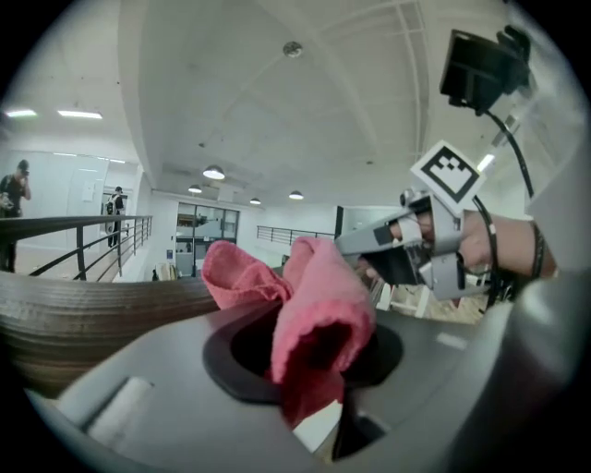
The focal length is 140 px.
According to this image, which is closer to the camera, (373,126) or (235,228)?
(373,126)

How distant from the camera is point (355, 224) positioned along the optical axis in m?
6.036

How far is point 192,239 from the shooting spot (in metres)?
6.159

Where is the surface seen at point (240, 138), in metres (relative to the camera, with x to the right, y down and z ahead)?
(-1.667, -2.749, 3.560)

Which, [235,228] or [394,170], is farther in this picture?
[235,228]

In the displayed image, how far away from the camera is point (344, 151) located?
3.795 metres

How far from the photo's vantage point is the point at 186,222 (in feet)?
19.309

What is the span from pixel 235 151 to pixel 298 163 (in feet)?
7.652

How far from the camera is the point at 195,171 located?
16.811ft

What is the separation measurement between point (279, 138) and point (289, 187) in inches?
131.10

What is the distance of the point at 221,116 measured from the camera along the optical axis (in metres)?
2.620

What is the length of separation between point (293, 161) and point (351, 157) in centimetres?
206.2

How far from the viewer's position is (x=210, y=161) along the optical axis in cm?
458.1

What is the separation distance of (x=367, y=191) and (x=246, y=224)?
6.505m

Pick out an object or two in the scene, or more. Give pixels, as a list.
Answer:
- cloth (318,297)
- handrail (79,248)

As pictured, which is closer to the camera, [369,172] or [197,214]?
[369,172]

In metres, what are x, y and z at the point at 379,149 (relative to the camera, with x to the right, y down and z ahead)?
(2.327, -2.260, 3.234)

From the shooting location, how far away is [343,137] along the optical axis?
3157mm
